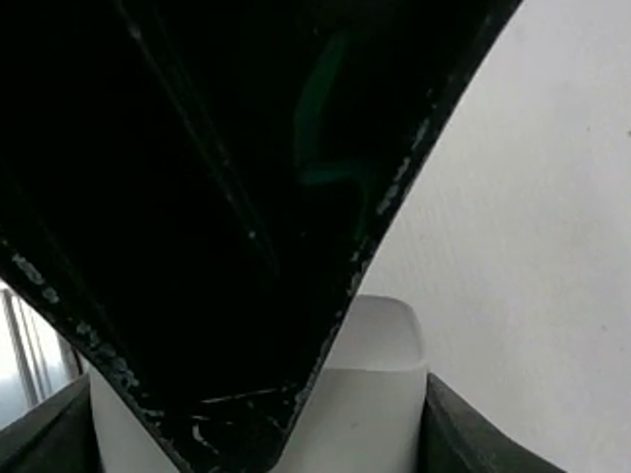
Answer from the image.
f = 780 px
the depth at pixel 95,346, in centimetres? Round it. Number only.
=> 9
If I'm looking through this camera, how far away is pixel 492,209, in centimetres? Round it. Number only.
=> 38
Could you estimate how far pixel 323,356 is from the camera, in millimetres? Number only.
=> 99
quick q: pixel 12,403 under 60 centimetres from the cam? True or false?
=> true
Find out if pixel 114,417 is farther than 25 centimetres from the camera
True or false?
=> false
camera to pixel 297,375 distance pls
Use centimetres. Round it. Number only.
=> 10
